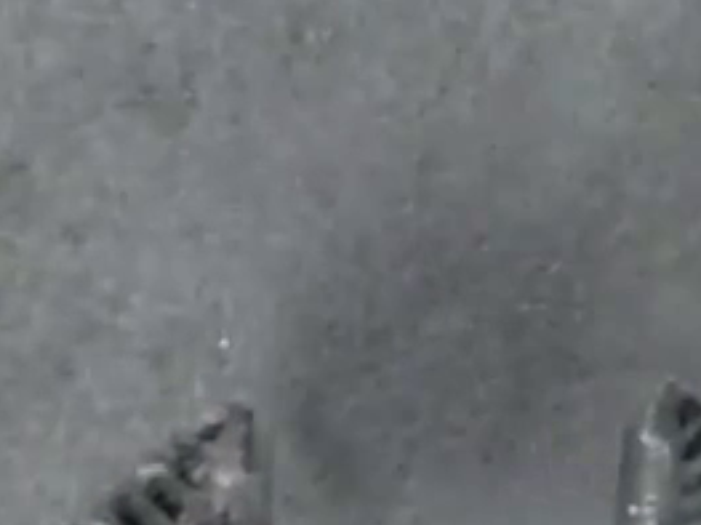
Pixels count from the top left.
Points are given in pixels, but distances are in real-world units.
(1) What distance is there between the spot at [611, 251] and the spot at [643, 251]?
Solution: around 0.003 m
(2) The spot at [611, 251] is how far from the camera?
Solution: around 0.127 m
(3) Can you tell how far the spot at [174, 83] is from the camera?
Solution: around 0.119 m
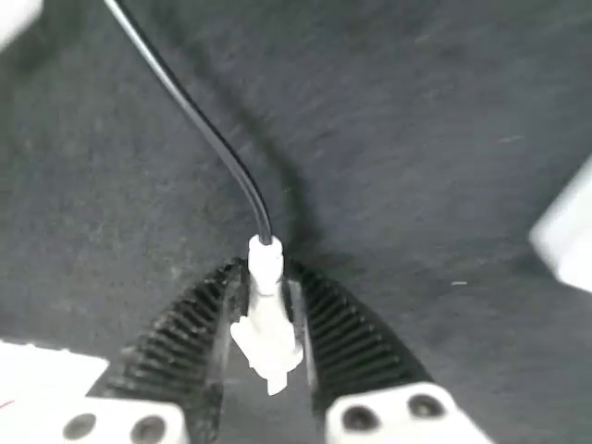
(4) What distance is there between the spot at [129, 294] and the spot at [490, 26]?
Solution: around 0.133 m
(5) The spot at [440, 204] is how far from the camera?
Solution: around 0.112 m
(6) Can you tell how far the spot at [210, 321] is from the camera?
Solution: around 0.100 m
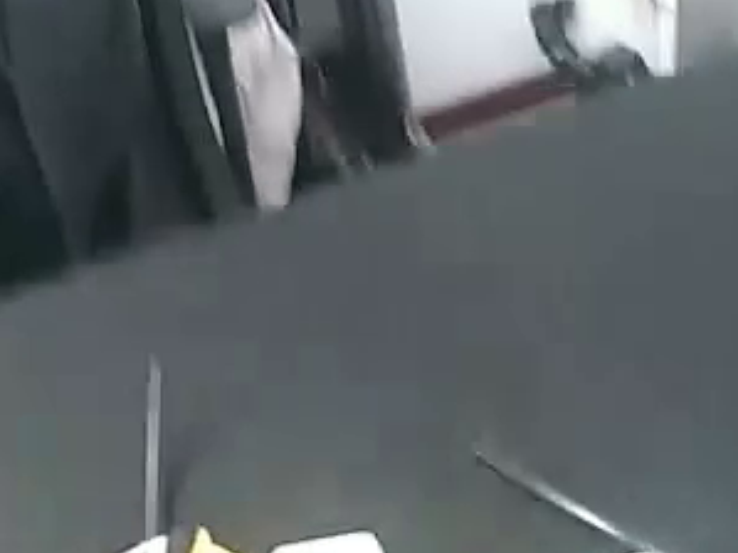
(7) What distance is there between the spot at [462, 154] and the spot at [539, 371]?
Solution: around 0.117 m
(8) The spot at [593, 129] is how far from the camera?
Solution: around 0.426 m
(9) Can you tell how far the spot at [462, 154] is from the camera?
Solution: around 0.429 m
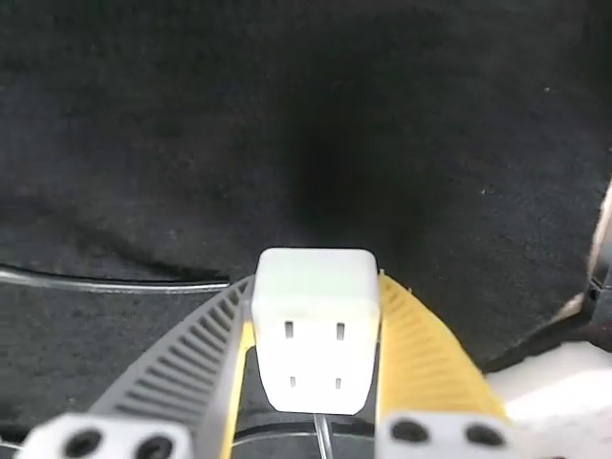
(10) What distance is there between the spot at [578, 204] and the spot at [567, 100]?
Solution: around 0.034 m
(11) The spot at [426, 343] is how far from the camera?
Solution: around 0.098 m
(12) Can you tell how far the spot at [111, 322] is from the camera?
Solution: around 0.158 m
